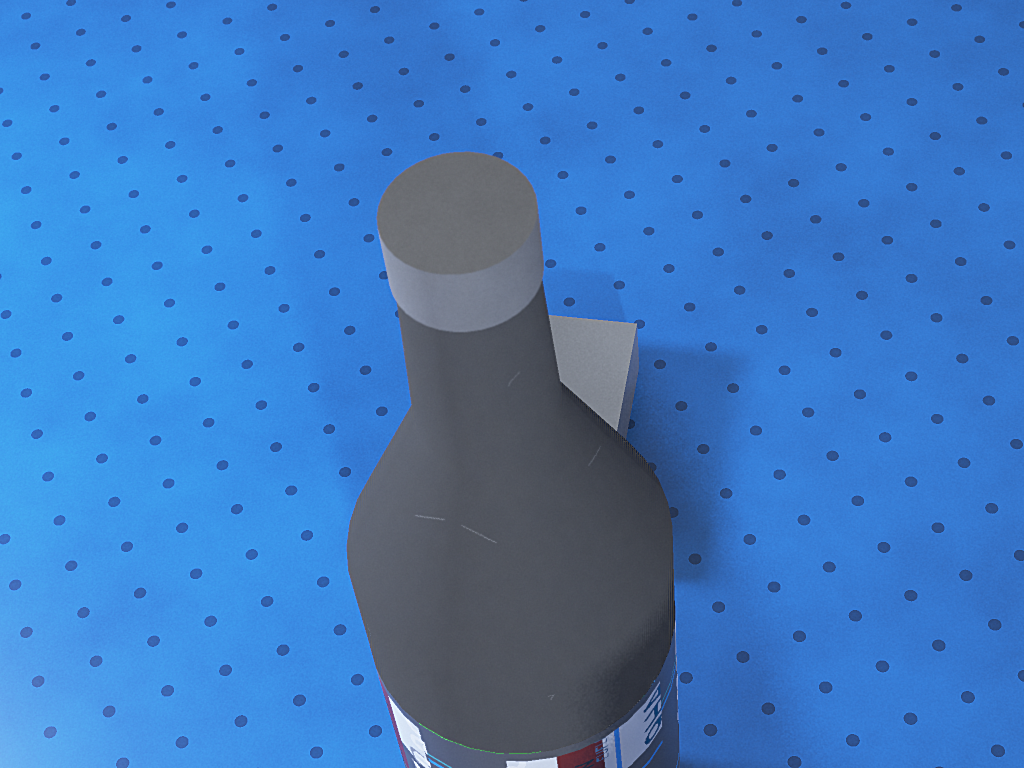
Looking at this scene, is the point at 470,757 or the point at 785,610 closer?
the point at 470,757

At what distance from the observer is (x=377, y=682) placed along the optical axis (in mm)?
646

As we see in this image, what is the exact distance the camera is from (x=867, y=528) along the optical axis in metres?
0.665

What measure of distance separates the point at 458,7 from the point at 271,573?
0.916 ft

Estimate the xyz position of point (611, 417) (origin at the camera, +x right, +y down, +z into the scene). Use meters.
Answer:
(0.034, 0.011, 0.669)

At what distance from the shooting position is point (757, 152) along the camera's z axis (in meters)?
0.768

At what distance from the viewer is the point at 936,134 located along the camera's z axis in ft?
2.513

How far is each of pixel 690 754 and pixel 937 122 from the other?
0.287m

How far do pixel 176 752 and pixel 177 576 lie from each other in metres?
0.066

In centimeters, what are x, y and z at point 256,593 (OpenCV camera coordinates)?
(-8.7, 7.1, 66.9)

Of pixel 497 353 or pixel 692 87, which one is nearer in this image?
pixel 497 353

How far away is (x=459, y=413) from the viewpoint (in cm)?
39.1

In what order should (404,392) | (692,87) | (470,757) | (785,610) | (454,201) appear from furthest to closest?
(692,87) → (404,392) → (785,610) → (470,757) → (454,201)

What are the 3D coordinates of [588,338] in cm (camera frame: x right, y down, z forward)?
(2.7, -1.6, 68.9)

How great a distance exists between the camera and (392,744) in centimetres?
63.2

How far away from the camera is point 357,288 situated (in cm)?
74.4

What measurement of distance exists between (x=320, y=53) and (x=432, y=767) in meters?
0.410

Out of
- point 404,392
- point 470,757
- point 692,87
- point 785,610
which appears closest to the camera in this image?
point 470,757

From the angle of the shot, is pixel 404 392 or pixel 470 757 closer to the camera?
pixel 470 757

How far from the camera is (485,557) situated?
41.7 cm

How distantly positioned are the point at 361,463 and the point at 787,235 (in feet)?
0.604

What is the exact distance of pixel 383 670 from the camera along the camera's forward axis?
46.6cm

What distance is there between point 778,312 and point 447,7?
0.697ft
